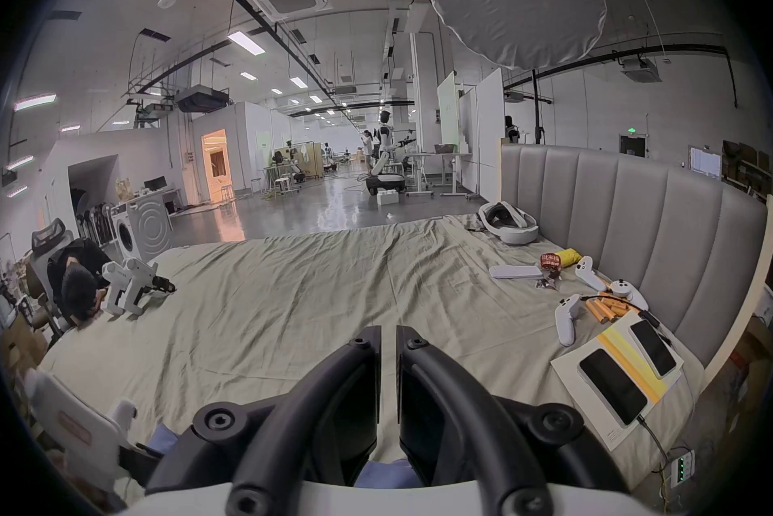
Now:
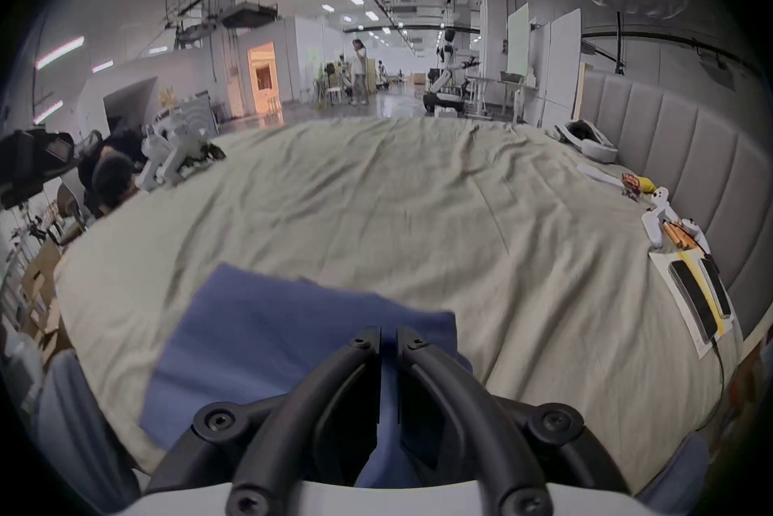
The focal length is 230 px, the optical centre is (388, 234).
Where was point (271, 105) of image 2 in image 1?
[225, 194]
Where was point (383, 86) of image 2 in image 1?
[331, 168]
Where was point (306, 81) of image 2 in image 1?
[257, 169]
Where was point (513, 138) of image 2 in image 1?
[430, 246]
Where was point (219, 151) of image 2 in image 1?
[170, 284]
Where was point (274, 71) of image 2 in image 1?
[226, 157]
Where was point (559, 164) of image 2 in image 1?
[469, 272]
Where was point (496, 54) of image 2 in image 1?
[431, 125]
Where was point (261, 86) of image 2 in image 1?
[216, 172]
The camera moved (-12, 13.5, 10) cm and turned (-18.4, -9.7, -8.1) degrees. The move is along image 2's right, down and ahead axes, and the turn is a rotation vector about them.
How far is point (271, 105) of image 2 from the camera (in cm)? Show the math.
Match in image 1: (225, 194)
Lens distortion: too large to triangulate
Depth ≈ 565.2 cm
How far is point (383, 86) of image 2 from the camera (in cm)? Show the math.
Match in image 1: (331, 168)
Lens distortion: too large to triangulate
Depth ≈ 568.2 cm
